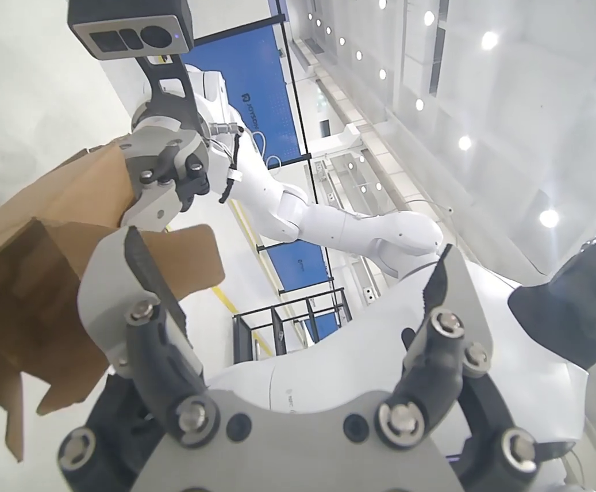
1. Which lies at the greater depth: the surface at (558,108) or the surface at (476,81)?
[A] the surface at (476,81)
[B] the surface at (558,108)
A
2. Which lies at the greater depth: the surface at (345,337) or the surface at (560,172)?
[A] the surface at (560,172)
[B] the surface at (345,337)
A
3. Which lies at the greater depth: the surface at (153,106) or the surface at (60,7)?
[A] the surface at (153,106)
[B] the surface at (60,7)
B
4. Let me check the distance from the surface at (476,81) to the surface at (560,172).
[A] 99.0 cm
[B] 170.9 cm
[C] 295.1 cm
B
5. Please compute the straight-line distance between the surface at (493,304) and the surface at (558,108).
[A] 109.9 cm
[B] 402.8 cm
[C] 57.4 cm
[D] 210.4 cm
B
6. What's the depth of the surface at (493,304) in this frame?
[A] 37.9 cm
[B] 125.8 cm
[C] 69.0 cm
A
